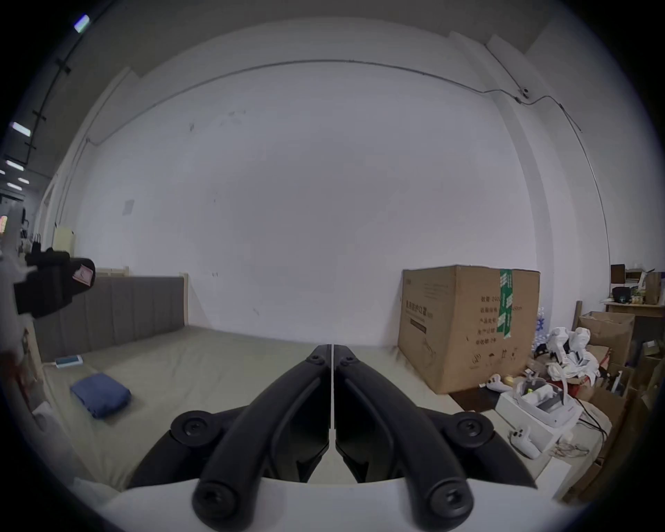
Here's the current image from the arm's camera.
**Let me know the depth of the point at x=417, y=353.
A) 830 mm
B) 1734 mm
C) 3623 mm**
A) 830 mm

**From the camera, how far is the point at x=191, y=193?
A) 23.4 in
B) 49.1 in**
B) 49.1 in

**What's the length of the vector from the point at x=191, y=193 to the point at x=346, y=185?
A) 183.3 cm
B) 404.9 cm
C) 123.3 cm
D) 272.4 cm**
C) 123.3 cm

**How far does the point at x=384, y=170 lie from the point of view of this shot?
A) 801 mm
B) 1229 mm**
B) 1229 mm

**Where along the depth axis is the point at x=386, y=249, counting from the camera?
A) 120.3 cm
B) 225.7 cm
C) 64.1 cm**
A) 120.3 cm

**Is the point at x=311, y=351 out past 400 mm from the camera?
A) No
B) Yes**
B) Yes

